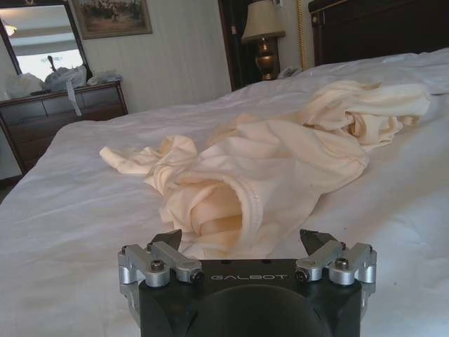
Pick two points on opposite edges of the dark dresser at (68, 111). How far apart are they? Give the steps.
Physical span ≈ 118.4 cm
Edge pixels: (7, 140), (120, 88)
Span in pixels = √((120 - 7)² + (140 - 88)²) = 124 px
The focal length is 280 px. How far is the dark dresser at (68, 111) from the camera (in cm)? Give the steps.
Depth = focal length × physical span / span in pixels = 280 × 118.4 / 124 = 267.4 cm
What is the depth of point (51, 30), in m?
2.951
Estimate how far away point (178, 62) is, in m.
3.678
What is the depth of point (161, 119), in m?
1.187
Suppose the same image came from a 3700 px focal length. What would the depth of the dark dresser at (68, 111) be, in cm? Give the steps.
Depth = focal length × physical span / span in pixels = 3700 × 118.4 / 124 = 3532.9 cm
